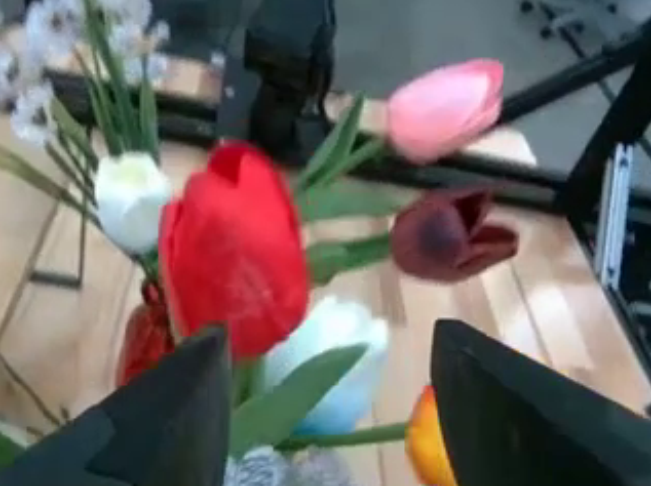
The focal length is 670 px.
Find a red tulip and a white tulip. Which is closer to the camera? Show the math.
Red tulip: at (235, 271), depth: about 13.8 cm
White tulip: at (134, 187), depth: about 27.5 cm
Compare the depths: 13.8 < 27.5
Closer to the camera: red tulip
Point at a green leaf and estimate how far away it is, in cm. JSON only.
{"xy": [265, 417], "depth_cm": 16.6}
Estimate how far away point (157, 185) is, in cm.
27.8
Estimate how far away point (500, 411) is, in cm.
8.1
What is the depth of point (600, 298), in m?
0.691
